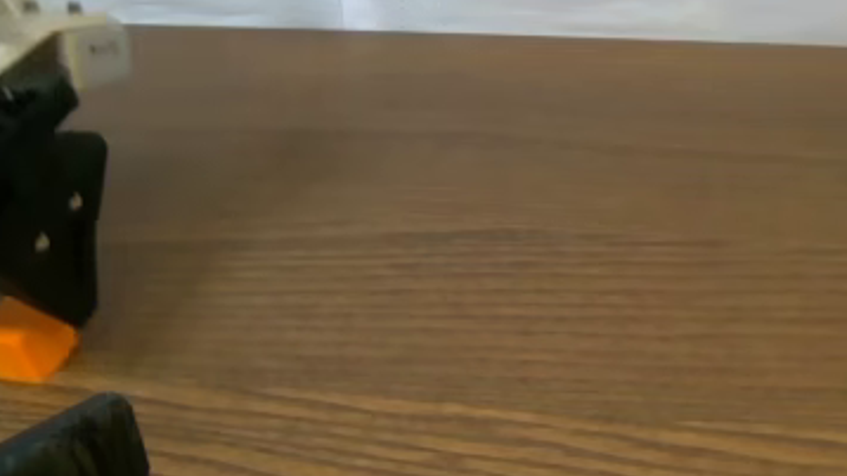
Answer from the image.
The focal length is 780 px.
Q1. Tell me the gap between the fingertips and the small orange cube near (20, 342).
A1. 30.7 cm in a straight line.

